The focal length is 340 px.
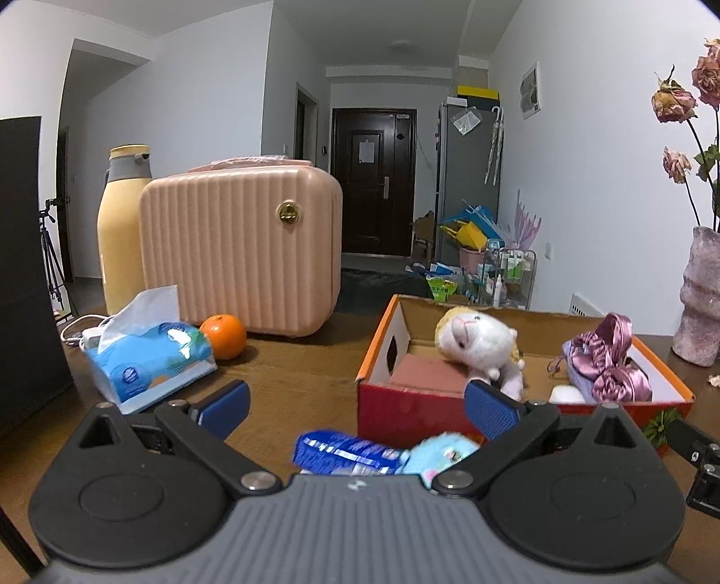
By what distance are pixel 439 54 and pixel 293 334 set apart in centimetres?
417.5

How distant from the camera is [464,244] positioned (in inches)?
101.59

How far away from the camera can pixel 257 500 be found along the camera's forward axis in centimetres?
5.2

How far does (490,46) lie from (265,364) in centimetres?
361.8

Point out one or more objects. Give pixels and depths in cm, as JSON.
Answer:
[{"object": "orange", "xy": [224, 336], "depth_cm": 38.8}, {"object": "pale blue plush", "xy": [444, 450], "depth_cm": 20.6}, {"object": "pink ribbed case", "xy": [239, 252], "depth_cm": 42.8}, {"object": "yellow flask", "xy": [118, 234], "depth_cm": 46.1}, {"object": "red cardboard box", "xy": [405, 409], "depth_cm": 24.5}, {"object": "blue packet", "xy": [342, 452], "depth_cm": 21.1}]

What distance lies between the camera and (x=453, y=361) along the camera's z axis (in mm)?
344

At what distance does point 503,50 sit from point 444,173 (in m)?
1.384

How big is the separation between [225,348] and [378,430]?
227mm

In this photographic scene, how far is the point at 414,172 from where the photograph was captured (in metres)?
4.476

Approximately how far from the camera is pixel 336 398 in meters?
0.345

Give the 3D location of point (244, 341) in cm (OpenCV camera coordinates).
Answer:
(-14.9, 6.4, 41.5)

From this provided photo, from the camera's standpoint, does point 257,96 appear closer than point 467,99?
Yes

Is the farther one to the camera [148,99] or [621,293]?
[148,99]

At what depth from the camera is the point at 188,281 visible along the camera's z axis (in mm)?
449

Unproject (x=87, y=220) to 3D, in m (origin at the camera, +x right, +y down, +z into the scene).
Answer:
(-3.138, -0.848, 2.874)

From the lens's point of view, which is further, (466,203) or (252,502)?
(466,203)

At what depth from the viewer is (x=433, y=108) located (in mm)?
4129

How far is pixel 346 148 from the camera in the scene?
450.1 cm
